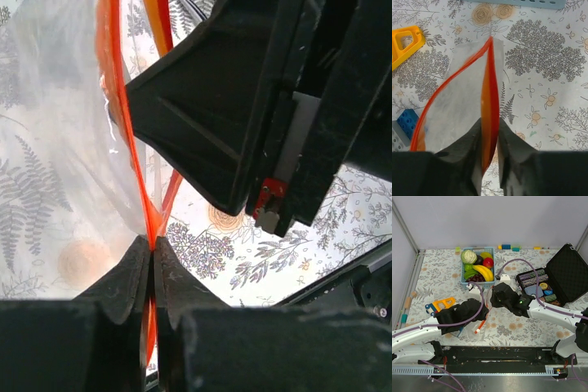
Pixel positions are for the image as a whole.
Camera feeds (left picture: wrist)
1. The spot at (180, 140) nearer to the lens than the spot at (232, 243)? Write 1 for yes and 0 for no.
1
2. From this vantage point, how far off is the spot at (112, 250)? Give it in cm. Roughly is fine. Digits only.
30
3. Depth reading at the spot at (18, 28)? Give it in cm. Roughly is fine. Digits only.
28
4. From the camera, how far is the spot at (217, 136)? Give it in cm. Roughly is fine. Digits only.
13
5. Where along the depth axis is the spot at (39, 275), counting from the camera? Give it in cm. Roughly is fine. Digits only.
27
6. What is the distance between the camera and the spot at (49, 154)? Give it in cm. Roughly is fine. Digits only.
29
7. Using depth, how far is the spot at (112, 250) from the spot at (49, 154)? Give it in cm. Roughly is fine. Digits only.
10
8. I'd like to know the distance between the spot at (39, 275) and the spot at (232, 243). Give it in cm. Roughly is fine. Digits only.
18
